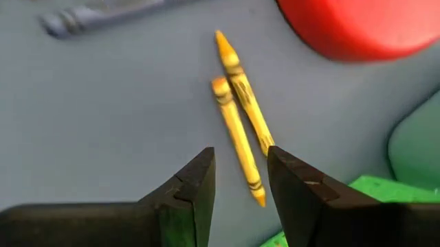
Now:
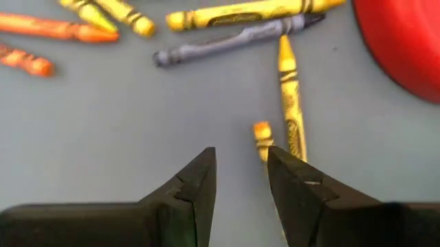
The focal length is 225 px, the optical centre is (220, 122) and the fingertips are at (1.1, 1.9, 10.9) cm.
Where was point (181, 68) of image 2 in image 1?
[85, 37]
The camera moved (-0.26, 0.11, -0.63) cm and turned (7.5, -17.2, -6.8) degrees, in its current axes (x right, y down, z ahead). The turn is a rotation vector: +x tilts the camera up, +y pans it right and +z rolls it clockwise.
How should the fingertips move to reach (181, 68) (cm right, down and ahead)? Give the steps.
Match in image 1: (85, 37)
Lens distortion: small
Without the rotation = (85, 37) rotated by (-7.5, 17.2, 6.8) degrees = (176, 67)
Parallax in x = 176 - 181 = -5 px, too small to triangulate
Estimated depth ≈ 12.3 cm
Right of the camera = (x - centre x) · depth / focal length = (181 - 220) · 12.3 / 225 = -2.1 cm
Down from the camera = (y - centre y) · depth / focal length = (68 - 122) · 12.3 / 225 = -3.0 cm
Offset = (right, down, depth) - fingertips = (-2.1, -3.0, 12.3) - (1.1, 1.9, 10.9) = (-3.2, -4.9, 1.4) cm
Between the fingers? no
